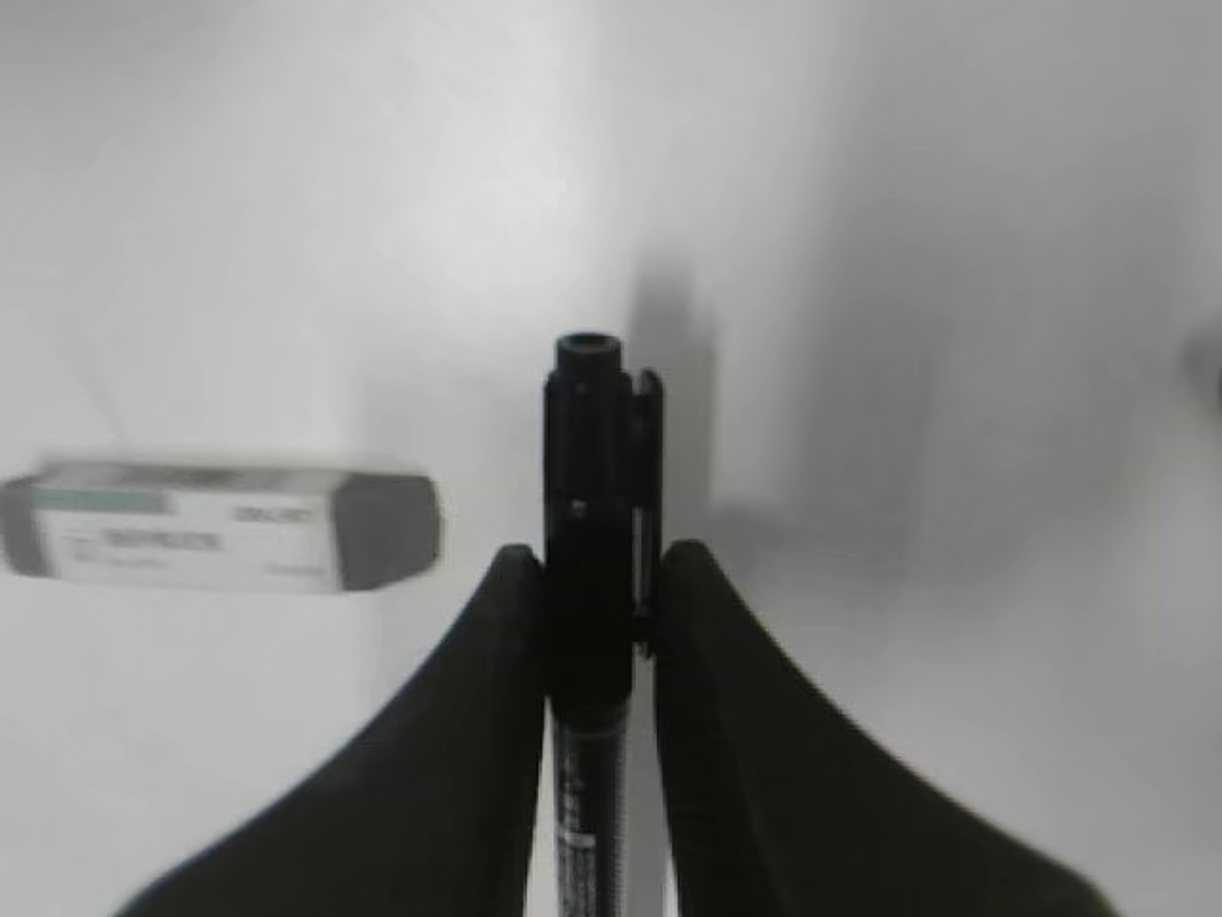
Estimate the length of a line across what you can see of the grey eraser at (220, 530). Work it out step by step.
True size ≈ 1.9 cm
Edges: (218, 589), (223, 462)
Size in the image = √((223 − 218)² + (589 − 462)²) = 127 px
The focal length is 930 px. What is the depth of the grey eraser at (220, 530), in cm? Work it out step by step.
Distance = focal length × true size ÷ size in the image = 930 × 1.9 ÷ 127 = 13.9 cm
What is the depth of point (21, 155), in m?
0.128
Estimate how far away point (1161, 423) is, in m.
0.130
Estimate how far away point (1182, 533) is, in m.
0.136
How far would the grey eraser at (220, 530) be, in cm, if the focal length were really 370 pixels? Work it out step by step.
Distance = focal length × true size ÷ size in the image = 370 × 1.9 ÷ 127 = 5.5 cm
